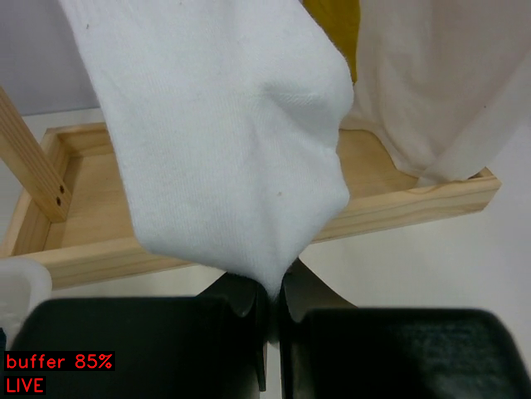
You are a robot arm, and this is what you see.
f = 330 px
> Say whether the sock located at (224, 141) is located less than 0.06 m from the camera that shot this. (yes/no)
no
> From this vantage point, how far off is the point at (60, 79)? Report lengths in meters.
0.566 m
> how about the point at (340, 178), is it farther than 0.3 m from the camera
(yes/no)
no
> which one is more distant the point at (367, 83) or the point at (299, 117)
the point at (367, 83)
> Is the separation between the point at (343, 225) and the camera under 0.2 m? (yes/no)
no
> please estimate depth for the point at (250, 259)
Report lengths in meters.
0.089 m
